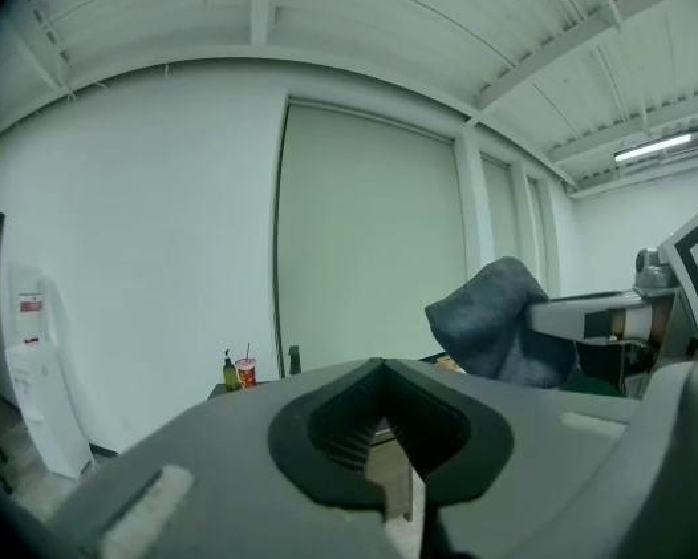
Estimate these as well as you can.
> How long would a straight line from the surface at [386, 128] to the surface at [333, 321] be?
About 152 cm
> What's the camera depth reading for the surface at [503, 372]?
About 14 cm
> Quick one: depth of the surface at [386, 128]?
About 131 cm
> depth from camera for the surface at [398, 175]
About 134 cm
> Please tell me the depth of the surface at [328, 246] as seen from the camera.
About 125 cm
